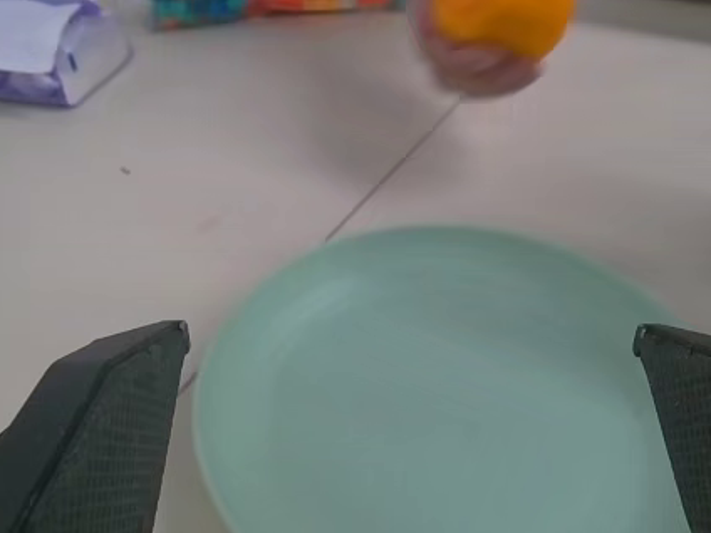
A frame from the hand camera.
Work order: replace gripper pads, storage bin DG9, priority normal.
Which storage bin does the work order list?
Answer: Bin DG9
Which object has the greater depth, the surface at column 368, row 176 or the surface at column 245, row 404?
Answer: surface at column 368, row 176
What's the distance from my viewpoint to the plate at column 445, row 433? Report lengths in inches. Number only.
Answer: 10.0
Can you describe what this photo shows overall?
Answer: A pale green round plate with nothing on it sits on a light-coloured surface, between two dark gripper fingers. Behind it, what looks like a hand is holding something orange. A white and purple packet and some colourful items are at the top of the view.
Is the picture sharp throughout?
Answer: No, it is rather soft, and the orange thing near the top is blurry.
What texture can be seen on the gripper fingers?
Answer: They have a fine, grid-like ridged texture.
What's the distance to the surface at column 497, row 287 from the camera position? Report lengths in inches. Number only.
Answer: 12.3
